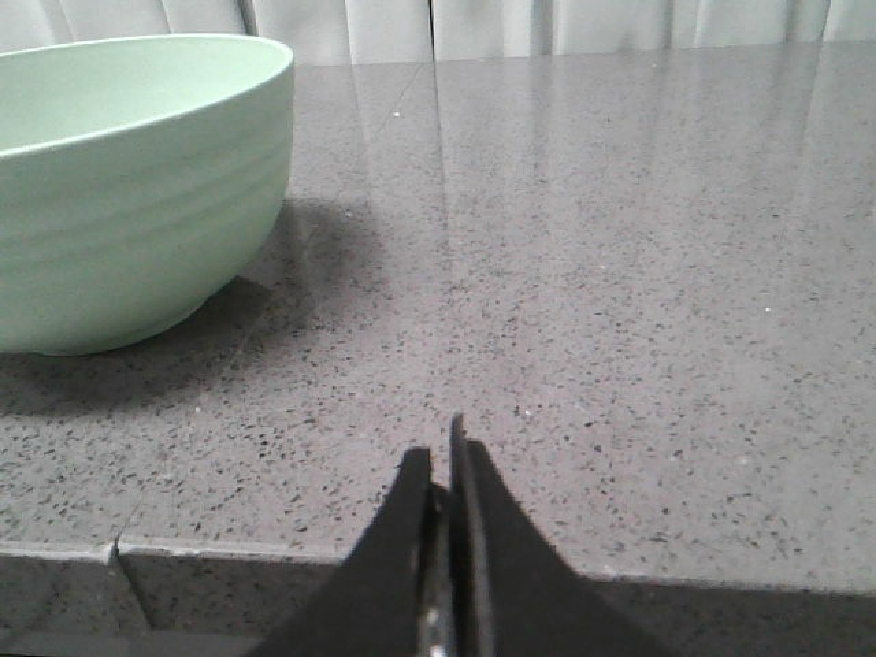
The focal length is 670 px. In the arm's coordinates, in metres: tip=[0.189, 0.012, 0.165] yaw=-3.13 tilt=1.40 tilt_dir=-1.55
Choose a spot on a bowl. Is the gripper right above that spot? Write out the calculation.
Bowl: at (130, 185)
Where the gripper would land: below the picture
Error right in the picture ≈ -0.096 m
Error up in the picture ≈ 0.115 m
Picture right, in the arm's axes = (cos(yaw), sin(yaw)) = (cos(-3.13), sin(-3.13)) = (-1.000, -0.012)
Picture up, in the arm's axes = (-sin(yaw), cos(yaw)) = (0.012, -1.000)
Move = error right × picture right + error up × picture up = -0.096 × (-1.000, -0.012) + 0.115 × (0.012, -1.000) = (0.097, -0.114) m
Goal = tip + move = (0.189, 0.012) + (0.097, -0.114) = (0.286, -0.102) m
Length of the move = √(0.097² + (-0.114)²) = 0.150 m
Lined up (within 0.02 m)? 0.150 ≥ 0.02, so no
